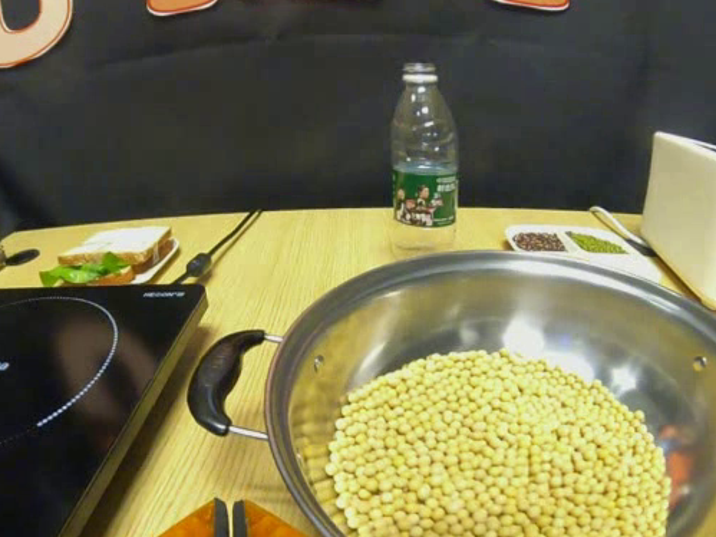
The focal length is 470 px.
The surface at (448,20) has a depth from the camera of 51.1 centimeters.
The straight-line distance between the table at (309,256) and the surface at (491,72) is 38.6 centimeters.
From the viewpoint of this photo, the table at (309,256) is 41.7 centimeters away.
